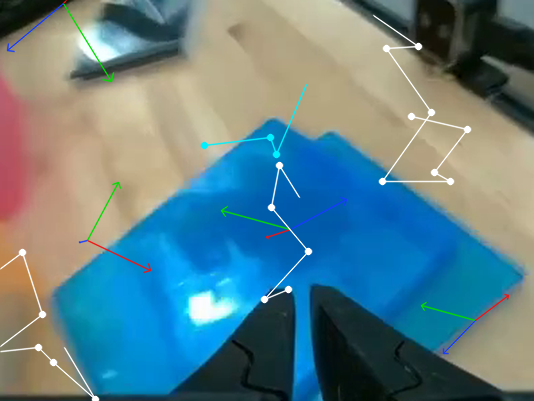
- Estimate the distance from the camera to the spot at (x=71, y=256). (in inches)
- 11 in
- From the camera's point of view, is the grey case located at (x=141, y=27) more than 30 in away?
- no
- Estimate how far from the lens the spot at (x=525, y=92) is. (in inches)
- 10 in
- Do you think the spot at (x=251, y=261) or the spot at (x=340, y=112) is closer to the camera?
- the spot at (x=251, y=261)
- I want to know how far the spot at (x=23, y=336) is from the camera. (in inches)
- 10 in
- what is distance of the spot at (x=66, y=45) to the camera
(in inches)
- 19 in
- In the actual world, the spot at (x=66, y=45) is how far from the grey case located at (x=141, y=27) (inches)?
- 4 in
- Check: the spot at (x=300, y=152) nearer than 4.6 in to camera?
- no
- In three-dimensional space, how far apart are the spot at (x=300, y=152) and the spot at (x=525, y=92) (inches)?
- 5 in
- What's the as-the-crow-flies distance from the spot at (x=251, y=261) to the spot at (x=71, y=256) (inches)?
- 6 in
